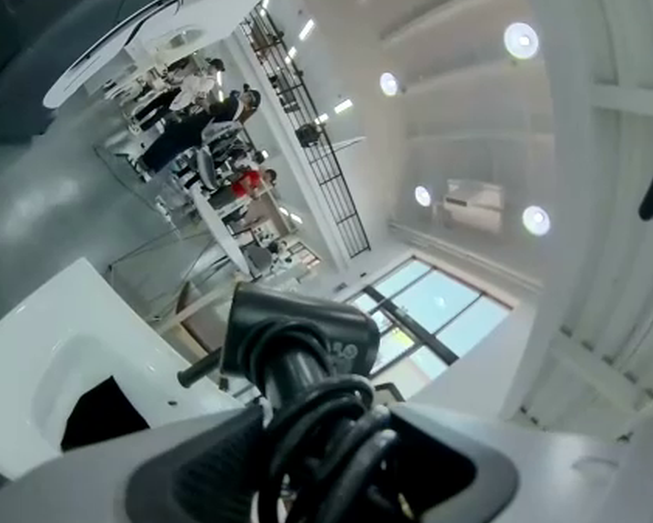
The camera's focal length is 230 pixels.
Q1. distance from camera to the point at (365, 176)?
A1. 665.6 centimetres

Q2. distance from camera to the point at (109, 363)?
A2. 33.1 centimetres

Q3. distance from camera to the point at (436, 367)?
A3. 401.8 centimetres

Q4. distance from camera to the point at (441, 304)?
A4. 516.9 centimetres

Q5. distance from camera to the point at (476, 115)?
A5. 432.2 centimetres

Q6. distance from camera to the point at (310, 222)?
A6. 662.2 centimetres

